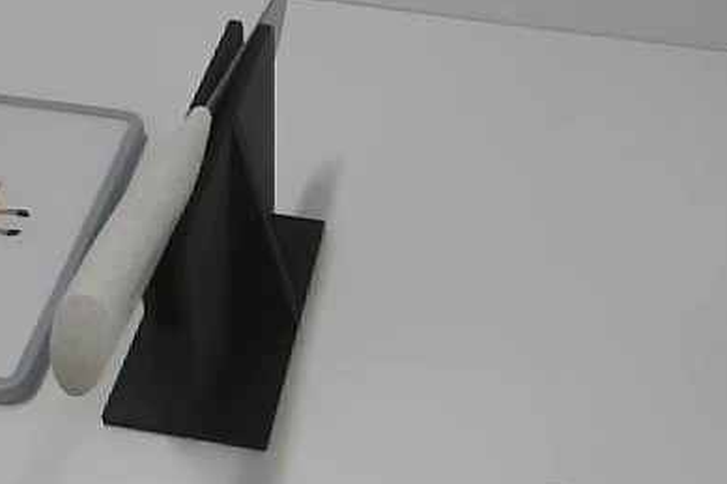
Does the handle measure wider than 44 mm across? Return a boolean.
False
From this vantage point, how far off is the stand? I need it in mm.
418 mm.
